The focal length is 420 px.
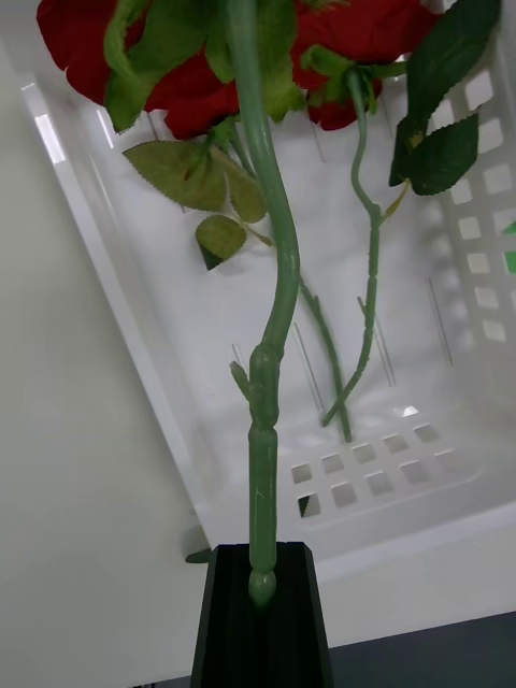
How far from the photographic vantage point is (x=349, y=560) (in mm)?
241

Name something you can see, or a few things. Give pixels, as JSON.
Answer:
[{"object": "red flower", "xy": [270, 324]}]

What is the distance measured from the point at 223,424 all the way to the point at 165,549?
0.137m

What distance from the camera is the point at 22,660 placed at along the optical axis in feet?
1.316

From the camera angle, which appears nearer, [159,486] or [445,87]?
[445,87]

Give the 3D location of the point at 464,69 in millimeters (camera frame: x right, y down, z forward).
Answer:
(108, -140, 212)

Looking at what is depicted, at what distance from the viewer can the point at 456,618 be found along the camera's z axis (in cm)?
38.8

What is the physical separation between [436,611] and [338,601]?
0.304ft

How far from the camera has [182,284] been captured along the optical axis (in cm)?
31.5

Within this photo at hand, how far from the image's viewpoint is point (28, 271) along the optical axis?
32.6cm

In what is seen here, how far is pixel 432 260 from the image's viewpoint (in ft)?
1.018

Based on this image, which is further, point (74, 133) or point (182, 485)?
point (182, 485)

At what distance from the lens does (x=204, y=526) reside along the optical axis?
1.005 feet

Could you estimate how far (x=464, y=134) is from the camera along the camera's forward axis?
21.4 centimetres

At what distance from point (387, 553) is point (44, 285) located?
0.304m

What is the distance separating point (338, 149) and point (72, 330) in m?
0.242

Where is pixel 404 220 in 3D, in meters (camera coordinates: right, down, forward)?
(0.110, -0.090, 0.305)
